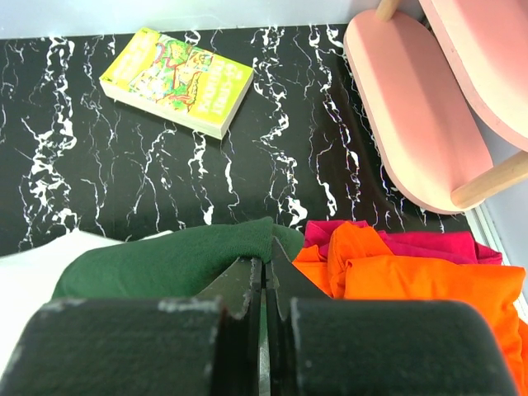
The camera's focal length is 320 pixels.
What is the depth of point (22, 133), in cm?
46.4
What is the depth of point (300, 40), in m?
0.583
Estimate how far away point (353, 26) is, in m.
0.565
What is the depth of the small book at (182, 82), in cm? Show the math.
Real span ≈ 20.2 cm
Edges: (116, 58), (239, 104)
Span in the image = √((239 − 116)² + (104 − 58)²) = 131 px
Depth = focal length × real span / span in the image = 320 × 20.2 / 131 = 49.3 cm
